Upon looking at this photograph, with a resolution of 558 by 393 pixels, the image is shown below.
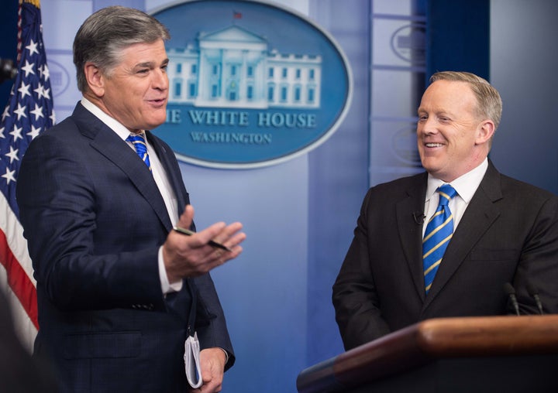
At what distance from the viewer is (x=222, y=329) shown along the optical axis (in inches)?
85.2

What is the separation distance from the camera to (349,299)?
2.34 metres

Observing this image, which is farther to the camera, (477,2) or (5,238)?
(477,2)

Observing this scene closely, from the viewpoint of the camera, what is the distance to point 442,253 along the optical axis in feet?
7.42

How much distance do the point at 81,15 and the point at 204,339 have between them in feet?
7.23

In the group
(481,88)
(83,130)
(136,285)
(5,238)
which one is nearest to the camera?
(136,285)

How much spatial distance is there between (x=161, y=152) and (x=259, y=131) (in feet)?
5.70

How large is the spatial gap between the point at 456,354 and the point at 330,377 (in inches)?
12.9

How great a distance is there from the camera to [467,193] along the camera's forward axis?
2336 millimetres

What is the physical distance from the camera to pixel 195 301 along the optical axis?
200 centimetres

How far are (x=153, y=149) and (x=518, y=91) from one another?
2238 mm

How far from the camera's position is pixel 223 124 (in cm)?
382

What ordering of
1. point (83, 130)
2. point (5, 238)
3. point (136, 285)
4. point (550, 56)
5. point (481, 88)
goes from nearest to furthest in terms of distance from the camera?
point (136, 285), point (83, 130), point (481, 88), point (5, 238), point (550, 56)

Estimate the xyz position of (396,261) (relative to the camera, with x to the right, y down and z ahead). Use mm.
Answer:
(378, 208, 2303)

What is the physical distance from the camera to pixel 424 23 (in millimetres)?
3980

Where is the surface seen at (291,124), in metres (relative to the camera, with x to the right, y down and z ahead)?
(0.07, -0.39, 3.87)

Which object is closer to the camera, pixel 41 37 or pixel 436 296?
pixel 436 296

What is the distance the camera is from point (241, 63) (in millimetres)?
3834

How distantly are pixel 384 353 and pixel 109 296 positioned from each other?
642mm

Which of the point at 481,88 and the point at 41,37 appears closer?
the point at 481,88

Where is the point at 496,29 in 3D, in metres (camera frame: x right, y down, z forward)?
(1.12, -0.86, 3.67)

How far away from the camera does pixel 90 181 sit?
5.87 feet

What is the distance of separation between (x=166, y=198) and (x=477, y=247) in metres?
0.97
